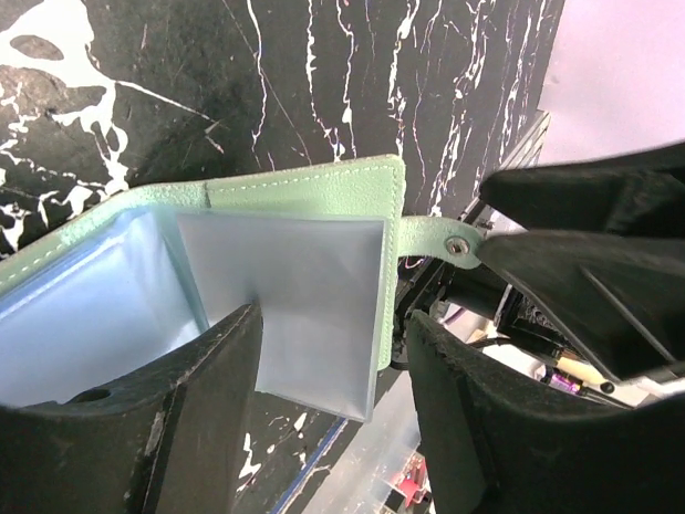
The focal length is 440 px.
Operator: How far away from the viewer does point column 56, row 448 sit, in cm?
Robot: The camera is 4.6 centimetres from point column 56, row 448.
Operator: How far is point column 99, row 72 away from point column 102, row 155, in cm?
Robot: Estimated: 2.0 centimetres.
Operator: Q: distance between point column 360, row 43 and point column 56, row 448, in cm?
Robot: Straight line: 18.1 centimetres.
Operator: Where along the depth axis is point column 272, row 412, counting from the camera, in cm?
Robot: Its depth is about 24.5 centimetres.
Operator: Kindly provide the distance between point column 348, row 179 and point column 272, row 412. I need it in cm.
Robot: Straight line: 16.8 centimetres.
